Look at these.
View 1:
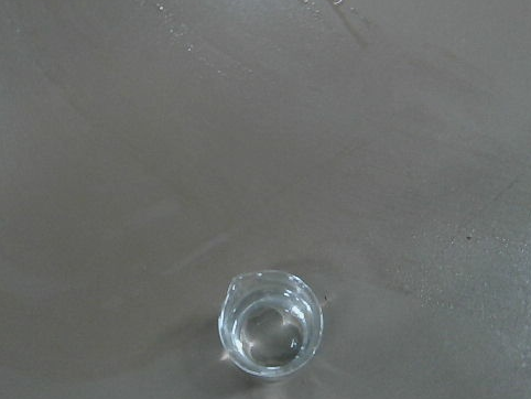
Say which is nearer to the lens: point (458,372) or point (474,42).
Point (458,372)
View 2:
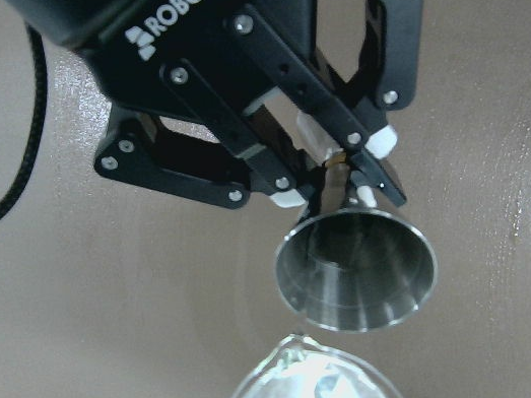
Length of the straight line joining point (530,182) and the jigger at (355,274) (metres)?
0.217 m
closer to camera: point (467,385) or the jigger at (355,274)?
The jigger at (355,274)
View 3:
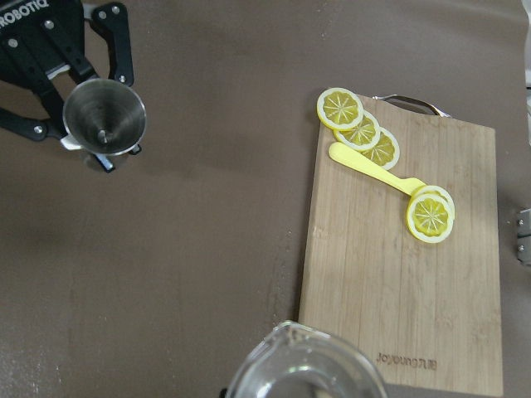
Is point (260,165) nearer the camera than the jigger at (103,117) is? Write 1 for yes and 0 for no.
0
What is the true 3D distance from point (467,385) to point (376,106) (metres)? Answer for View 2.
0.326 m
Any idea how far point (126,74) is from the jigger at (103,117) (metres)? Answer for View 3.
0.037 m
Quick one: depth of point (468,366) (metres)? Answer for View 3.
0.421 m
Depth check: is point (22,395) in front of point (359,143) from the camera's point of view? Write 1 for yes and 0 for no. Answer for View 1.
1
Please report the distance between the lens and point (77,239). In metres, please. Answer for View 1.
0.328 m
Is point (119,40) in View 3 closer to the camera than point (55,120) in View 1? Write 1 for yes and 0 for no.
1
